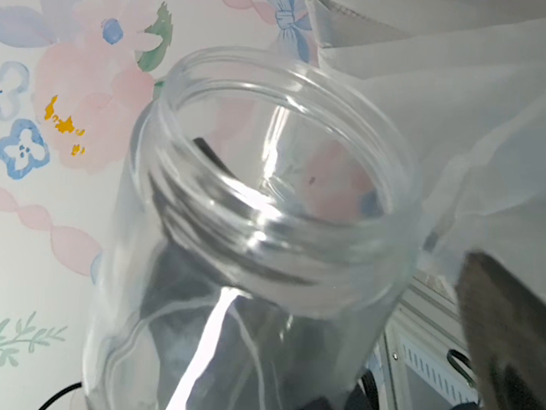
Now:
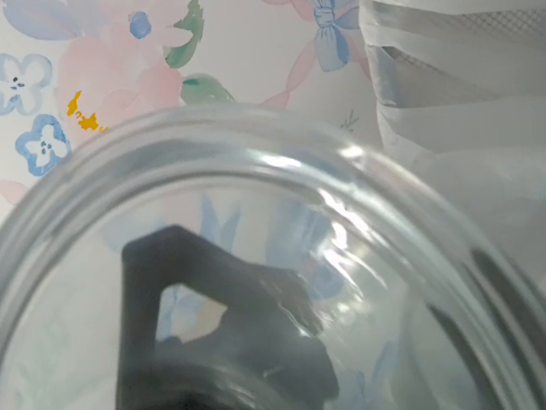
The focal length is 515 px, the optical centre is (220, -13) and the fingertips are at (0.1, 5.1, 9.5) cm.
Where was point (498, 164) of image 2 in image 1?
[413, 86]
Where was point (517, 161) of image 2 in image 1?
[427, 81]
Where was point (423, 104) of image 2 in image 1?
[353, 44]
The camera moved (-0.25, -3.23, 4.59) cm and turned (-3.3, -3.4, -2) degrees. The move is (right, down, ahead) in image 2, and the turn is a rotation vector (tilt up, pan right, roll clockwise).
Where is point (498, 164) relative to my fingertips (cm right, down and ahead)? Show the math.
Match in image 1: (413, 86)
Lens distortion: small
Corrected for the turn = (413, 86) rotated by (3.3, 3.4, 2) degrees = (443, 65)
Shift in y = 65 - 164 = -99 px
Pixels from centre = 65 - (-13) = 78 px
Depth = (focal length × move down - pixels from centre × move ahead) / shift = (515 × (-3.23) - 78 × 4.59) / (-99) = (-1663.45 - 358.02) / (-99) = -2021.47 / (-99) = 20.4 cm
Right of the camera ≈ 11.1 cm
Down from the camera ≈ 6.6 cm
From the fingertips = (right, down, depth) - fingertips = (11.1, 6.6, 20.4) - (0.1, 5.1, 9.5) = (11.0, 1.5, 10.9) cm
Between the fingers? no
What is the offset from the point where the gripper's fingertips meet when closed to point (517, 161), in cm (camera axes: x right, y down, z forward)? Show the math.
Match in image 1: (427, 81)
Lens distortion: small
Corrected for the turn = (427, 81) rotated by (3.3, 3.4, 2) degrees = (458, 60)
Shift in y = 60 - 161 = -101 px
Pixels from centre = 60 - (-13) = 73 px
Depth = (focal length × move down - pixels from centre × move ahead) / shift = (515 × (-3.23) - 73 × 4.59) / (-101) = (-1663.45 - 335.07) / (-101) = -1998.52 / (-101) = 19.8 cm
Right of the camera ≈ 11.5 cm
Down from the camera ≈ 6.2 cm
From the fingertips = (right, down, depth) - fingertips = (11.5, 6.2, 19.8) - (0.1, 5.1, 9.5) = (11.4, 1.1, 10.3) cm
Between the fingers? no
